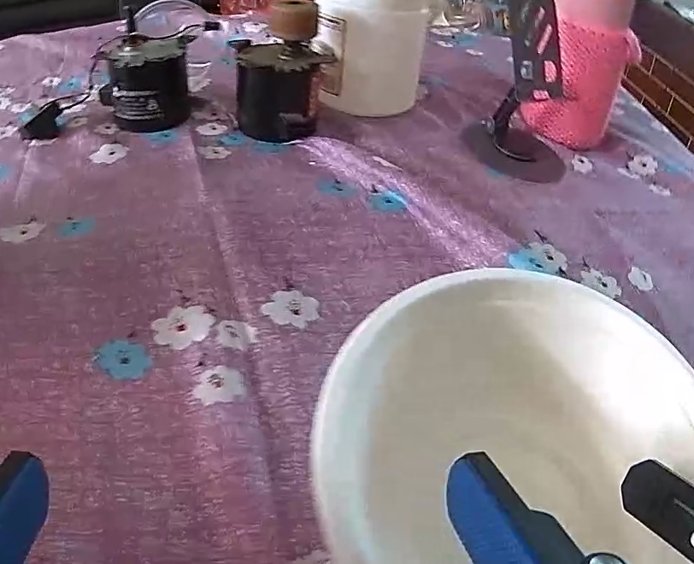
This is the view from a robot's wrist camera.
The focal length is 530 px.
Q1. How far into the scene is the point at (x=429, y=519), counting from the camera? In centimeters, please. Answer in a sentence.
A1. The point at (x=429, y=519) appears at a camera distance of 15.4 centimeters.

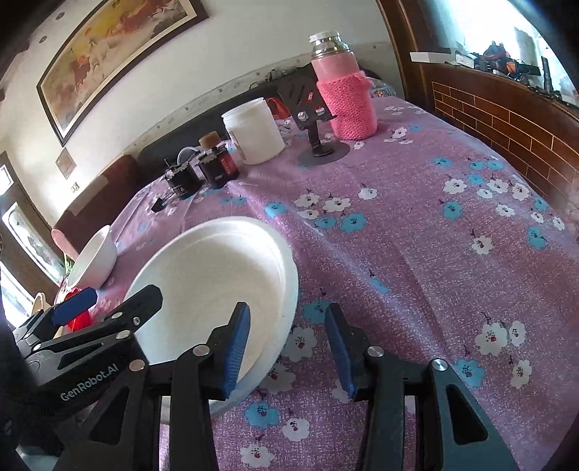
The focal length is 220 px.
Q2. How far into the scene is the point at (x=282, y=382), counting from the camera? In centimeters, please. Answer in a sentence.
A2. The point at (x=282, y=382) appears at a camera distance of 12.2 centimeters.

